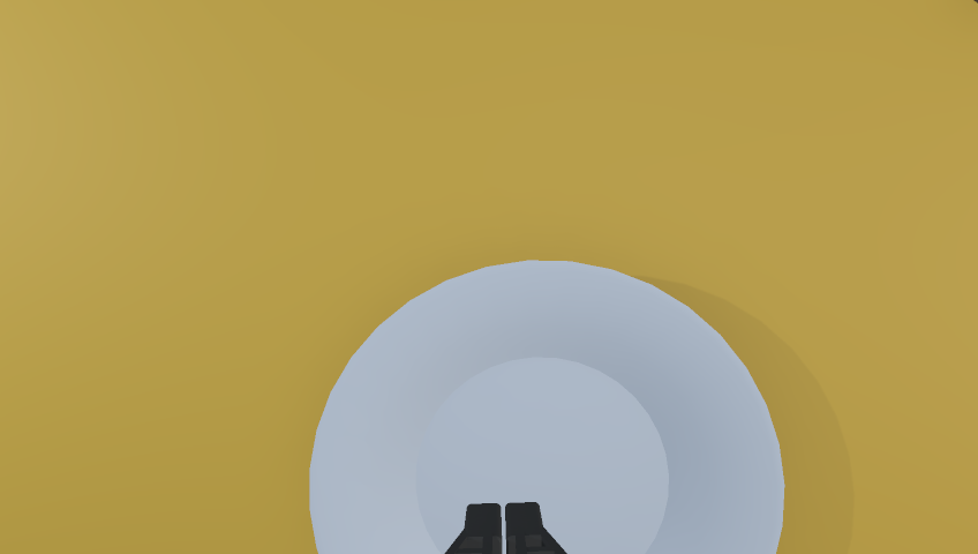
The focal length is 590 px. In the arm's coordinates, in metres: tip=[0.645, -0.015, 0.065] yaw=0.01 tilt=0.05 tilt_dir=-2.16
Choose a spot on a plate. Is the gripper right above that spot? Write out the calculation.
Plate: pixel (547, 421)
Spot straight below the gripper: (505, 436)
Offset right in the picture ≈ 0.016 m
Offset up in the picture ≈ 0.006 m
Picture right, in the arm's axes = (cos(yaw), sin(yaw)) = (cos(0.01), sin(0.01)) = (1.000, 0.010)
Picture up, in the arm's axes = (-sin(yaw), cos(yaw)) = (-0.010, 1.000)
Move = offset right × picture right + offset up × picture up = 0.016 × (1.000, 0.010) + 0.006 × (-0.010, 1.000) = (0.016, 0.006) m
Target = tip + move = (0.645, -0.015) + (0.016, 0.006) = (0.661, -0.009) m
Distance to move = √(0.016² + 0.006²) = 0.017 m
Lined up (within 0.02 m)? 0.017 < 0.02, so yes
